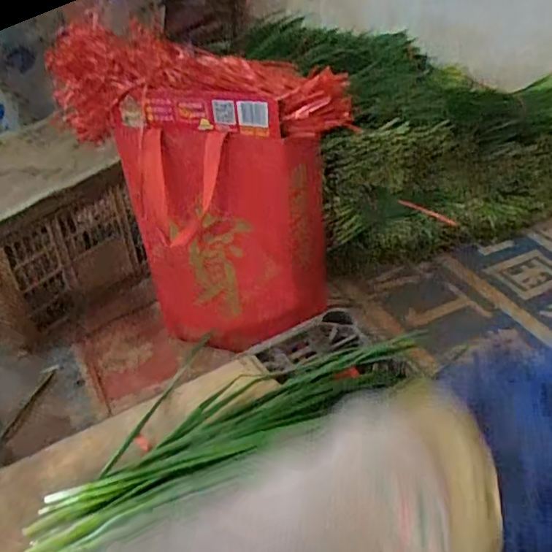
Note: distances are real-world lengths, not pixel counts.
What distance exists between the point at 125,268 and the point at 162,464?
2.298 feet

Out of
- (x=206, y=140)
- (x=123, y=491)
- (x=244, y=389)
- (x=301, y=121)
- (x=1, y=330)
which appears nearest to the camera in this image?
(x=123, y=491)

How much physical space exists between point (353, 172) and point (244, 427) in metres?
0.638

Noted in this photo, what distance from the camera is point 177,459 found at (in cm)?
46.3

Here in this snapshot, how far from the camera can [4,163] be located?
1018 mm

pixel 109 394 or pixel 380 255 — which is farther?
pixel 380 255

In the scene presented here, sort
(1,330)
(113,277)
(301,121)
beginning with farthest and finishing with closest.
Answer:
(113,277), (1,330), (301,121)

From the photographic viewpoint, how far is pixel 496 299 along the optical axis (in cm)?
103.6

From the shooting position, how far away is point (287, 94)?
704mm

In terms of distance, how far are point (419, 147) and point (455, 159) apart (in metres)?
0.098

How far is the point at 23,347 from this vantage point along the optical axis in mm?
943

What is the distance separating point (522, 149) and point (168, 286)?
30.69 inches

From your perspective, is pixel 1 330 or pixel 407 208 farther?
pixel 407 208

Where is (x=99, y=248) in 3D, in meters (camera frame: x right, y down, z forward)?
(-0.336, -0.052, 1.061)

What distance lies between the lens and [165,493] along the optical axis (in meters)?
0.434

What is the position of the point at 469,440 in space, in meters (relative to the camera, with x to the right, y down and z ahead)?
(0.071, 0.060, 0.203)

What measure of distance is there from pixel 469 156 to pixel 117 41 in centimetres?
71.1

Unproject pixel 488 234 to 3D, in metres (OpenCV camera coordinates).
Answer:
(0.447, -0.088, 1.170)

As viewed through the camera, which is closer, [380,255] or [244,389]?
[244,389]

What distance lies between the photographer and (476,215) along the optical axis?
3.765 feet

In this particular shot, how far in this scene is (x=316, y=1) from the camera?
1834mm

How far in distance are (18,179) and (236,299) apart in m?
0.422

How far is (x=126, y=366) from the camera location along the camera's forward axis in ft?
3.254
